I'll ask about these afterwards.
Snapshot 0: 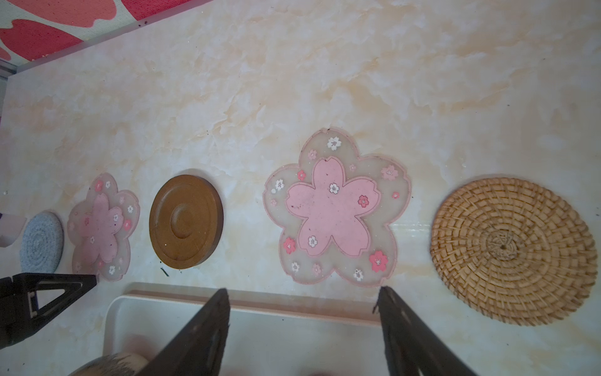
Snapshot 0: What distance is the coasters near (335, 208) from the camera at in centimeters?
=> ~21.9 centimetres.
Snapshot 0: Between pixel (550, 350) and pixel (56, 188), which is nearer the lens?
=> Pixel (550, 350).
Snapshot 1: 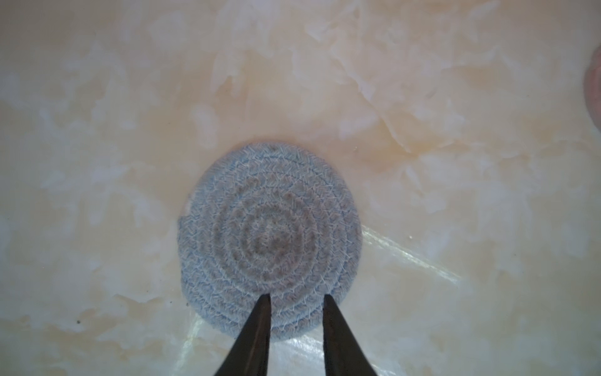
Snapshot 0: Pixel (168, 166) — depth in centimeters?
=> ~29.6 centimetres.
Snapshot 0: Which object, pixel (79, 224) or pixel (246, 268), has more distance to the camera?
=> Pixel (79, 224).
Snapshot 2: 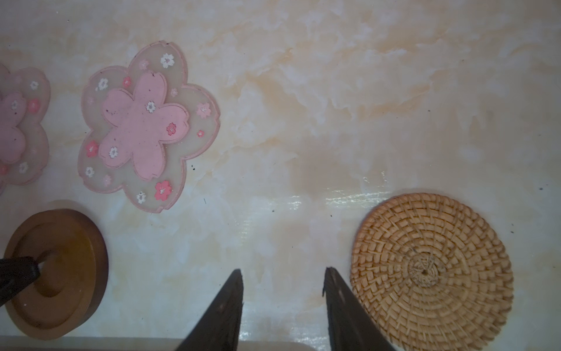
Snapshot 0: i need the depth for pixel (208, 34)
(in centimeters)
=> ~30.5 centimetres.
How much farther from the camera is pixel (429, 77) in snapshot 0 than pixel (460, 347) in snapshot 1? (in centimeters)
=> 8.5 centimetres.
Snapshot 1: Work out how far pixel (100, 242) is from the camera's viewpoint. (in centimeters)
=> ~12.4 centimetres.
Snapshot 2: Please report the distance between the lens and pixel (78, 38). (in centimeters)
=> ~21.6 centimetres.
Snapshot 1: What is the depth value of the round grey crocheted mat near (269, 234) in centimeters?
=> ~11.9 centimetres.
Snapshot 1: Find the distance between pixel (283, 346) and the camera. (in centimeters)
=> ~12.5 centimetres.
